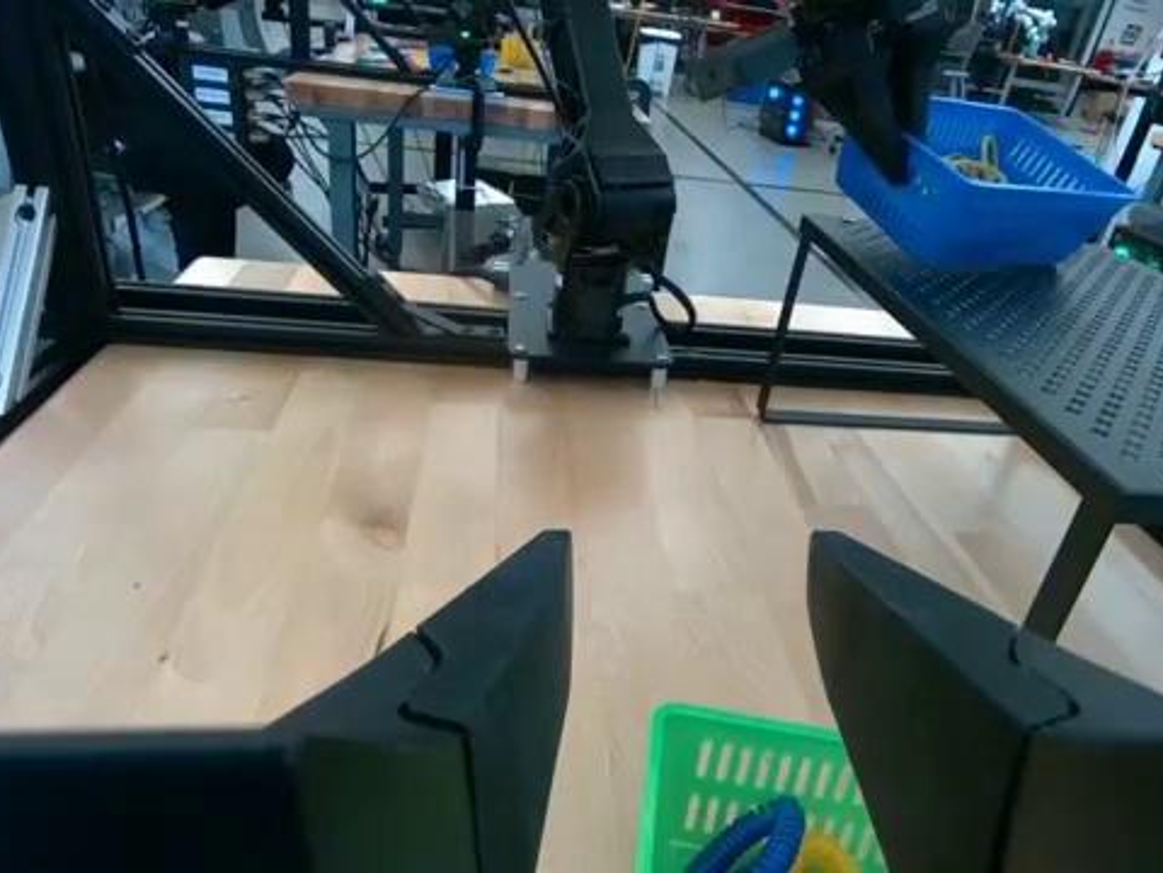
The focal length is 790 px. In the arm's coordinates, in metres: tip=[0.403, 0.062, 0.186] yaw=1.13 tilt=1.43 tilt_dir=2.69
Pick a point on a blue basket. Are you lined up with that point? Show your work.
Blue basket: at (965, 221)
Going straight down, the gripper lands: below the picture
Error right in the picture ≈ 0.173 m
Error up in the picture ≈ 0.340 m
Picture right, in the arm's axes = (cos(yaw), sin(yaw)) = (cos(1.13), sin(1.13)) = (0.427, 0.904)
Picture up, in the arm's axes = (-sin(yaw), cos(yaw)) = (-0.904, 0.427)
Move = error right * picture right + error up * picture up = 0.173 * (0.427, 0.904) + 0.340 * (-0.904, 0.427) = (-0.233, 0.302) m
Target = tip + move = (0.403, 0.062) + (-0.233, 0.302) = (0.170, 0.364) m
Distance to move = sqrt((-0.233)^2 + 0.302^2) = 0.381 m
Lined up (within 0.02 m)? 0.381 >= 0.02, so no
